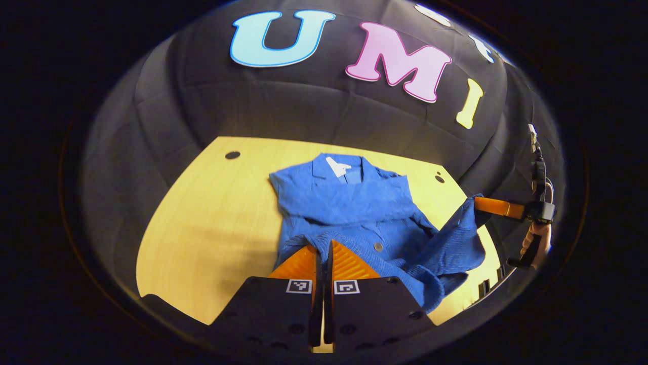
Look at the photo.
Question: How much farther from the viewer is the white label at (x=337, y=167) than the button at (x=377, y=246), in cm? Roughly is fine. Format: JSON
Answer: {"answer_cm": 17}

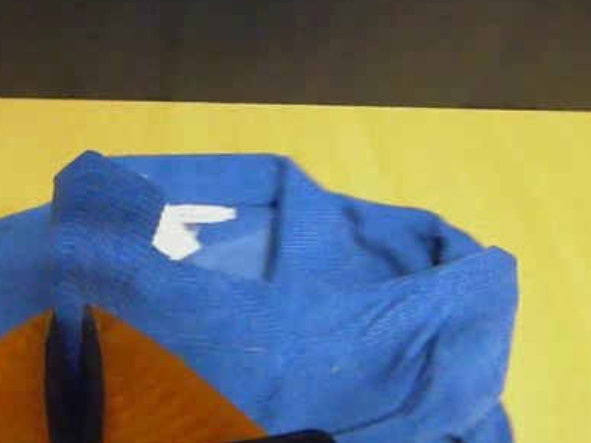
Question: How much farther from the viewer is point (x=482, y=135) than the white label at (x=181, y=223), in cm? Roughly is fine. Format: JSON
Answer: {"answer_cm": 13}

